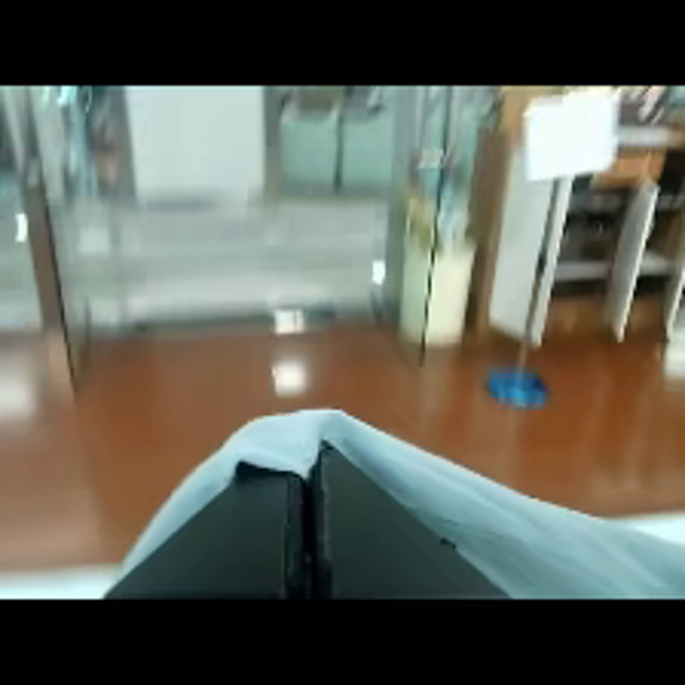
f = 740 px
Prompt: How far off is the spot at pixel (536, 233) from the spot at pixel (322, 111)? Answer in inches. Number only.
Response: 27.0

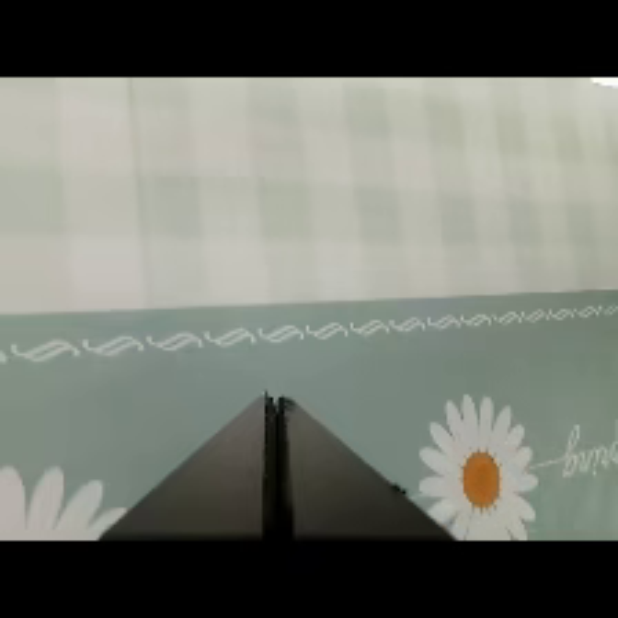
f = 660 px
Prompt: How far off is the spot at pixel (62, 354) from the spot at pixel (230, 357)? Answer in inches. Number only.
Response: 3.7

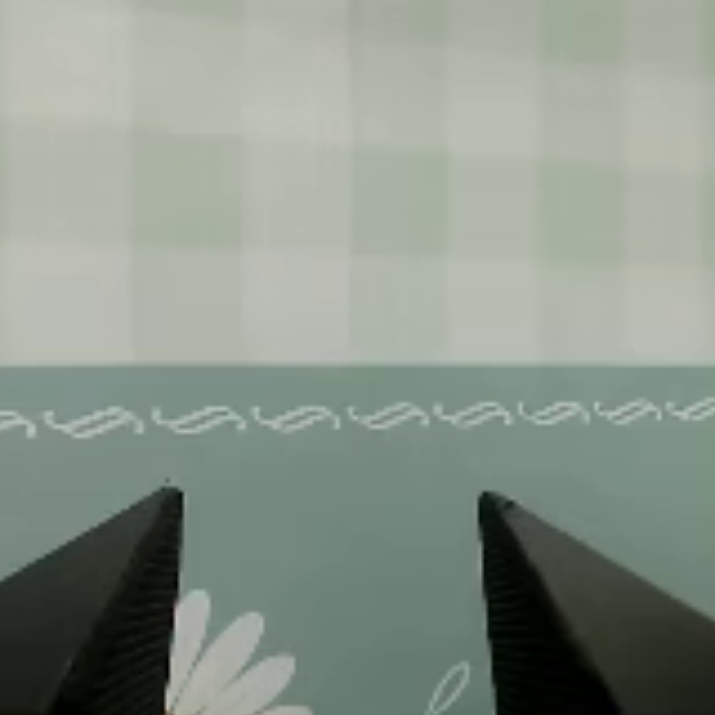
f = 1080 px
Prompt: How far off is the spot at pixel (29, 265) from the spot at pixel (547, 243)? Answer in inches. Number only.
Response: 7.6

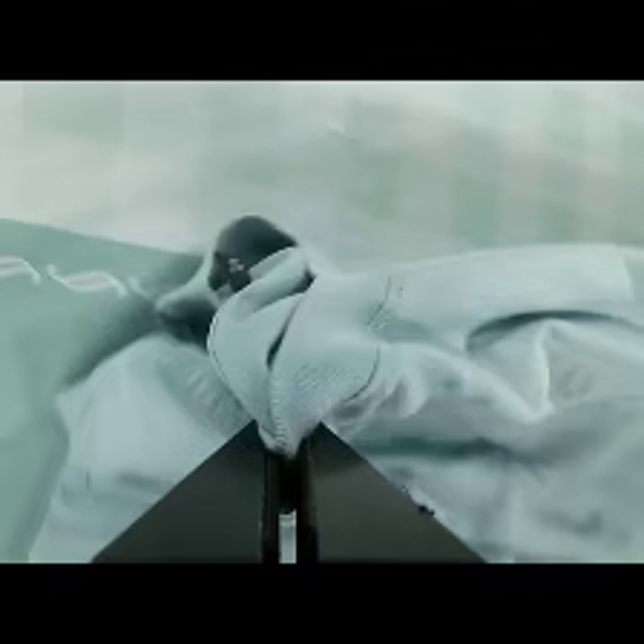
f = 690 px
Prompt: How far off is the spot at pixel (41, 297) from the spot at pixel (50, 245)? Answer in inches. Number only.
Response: 0.9

